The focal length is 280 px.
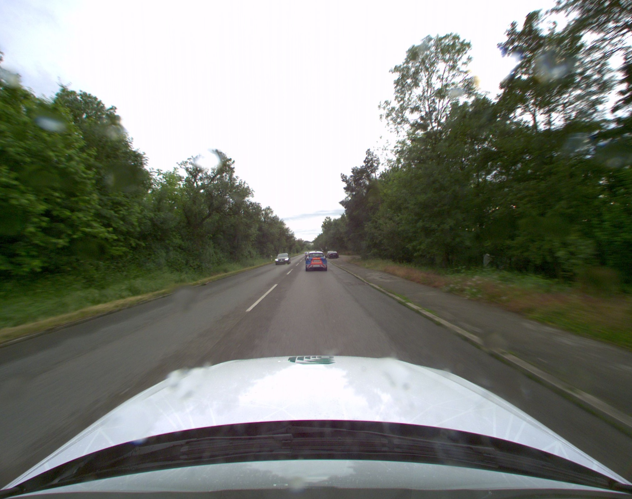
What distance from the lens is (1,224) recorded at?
904cm

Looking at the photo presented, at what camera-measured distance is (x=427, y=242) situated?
43.8ft

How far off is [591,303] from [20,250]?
1561 centimetres

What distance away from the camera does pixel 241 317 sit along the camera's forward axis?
6508 millimetres

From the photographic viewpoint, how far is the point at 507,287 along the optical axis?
23.3 feet

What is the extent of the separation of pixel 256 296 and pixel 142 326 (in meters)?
3.81

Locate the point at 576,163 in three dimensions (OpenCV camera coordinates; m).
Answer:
(10.42, -3.42, 11.62)

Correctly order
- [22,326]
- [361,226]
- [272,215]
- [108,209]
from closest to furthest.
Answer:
1. [22,326]
2. [108,209]
3. [361,226]
4. [272,215]

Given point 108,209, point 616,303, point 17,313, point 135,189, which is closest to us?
point 616,303

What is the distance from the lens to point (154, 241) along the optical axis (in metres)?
19.3

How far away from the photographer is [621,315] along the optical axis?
458cm

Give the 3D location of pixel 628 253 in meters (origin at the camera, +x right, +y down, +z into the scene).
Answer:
(7.78, 0.11, 7.26)

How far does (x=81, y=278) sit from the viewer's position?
470 inches

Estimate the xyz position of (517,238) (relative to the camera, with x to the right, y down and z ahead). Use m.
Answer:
(7.73, -0.43, 11.08)

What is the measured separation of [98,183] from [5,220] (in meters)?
4.02

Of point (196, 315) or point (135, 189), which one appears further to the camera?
point (135, 189)

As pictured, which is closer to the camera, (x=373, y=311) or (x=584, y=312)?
(x=584, y=312)

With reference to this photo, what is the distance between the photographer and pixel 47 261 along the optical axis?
419 inches

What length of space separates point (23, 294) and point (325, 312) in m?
10.4

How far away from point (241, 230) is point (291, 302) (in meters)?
26.6

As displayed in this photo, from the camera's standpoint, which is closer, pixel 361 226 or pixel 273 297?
pixel 273 297

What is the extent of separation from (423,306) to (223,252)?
91.4 ft

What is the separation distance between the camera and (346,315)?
21.5 ft
